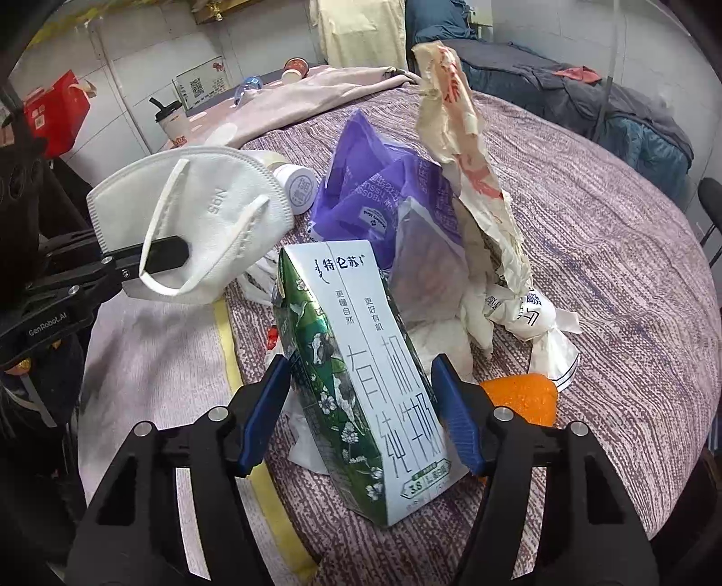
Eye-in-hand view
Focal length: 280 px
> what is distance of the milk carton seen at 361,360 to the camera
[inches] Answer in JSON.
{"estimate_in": 3.6}
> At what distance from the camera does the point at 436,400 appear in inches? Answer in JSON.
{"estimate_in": 3.9}
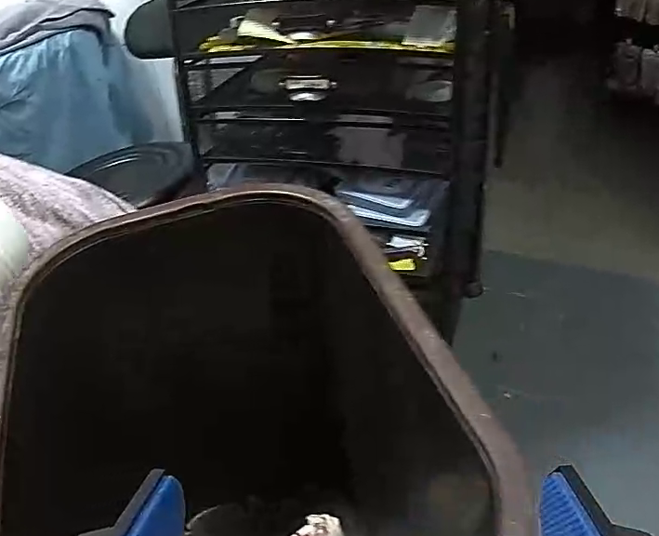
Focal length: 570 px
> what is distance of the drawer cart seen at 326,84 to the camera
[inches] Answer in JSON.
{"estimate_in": 24.5}
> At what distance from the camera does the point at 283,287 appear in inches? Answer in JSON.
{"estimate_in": 15.5}
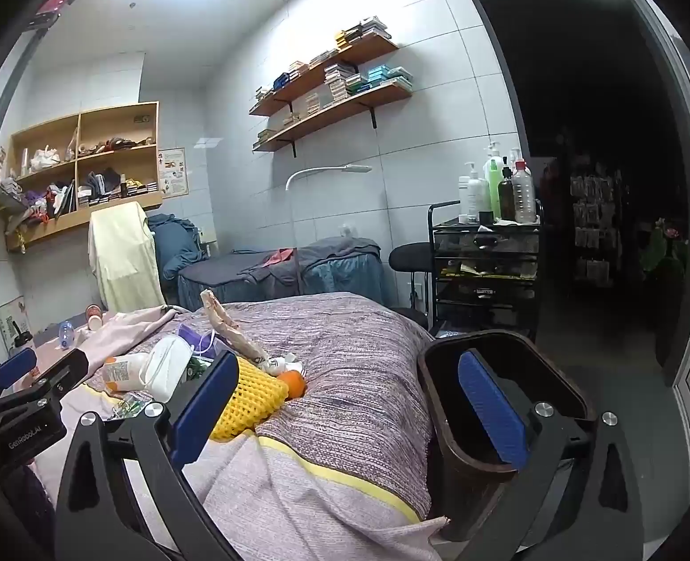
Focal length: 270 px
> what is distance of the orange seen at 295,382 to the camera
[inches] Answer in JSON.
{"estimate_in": 13.3}
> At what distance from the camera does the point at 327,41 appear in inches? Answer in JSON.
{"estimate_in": 51.3}
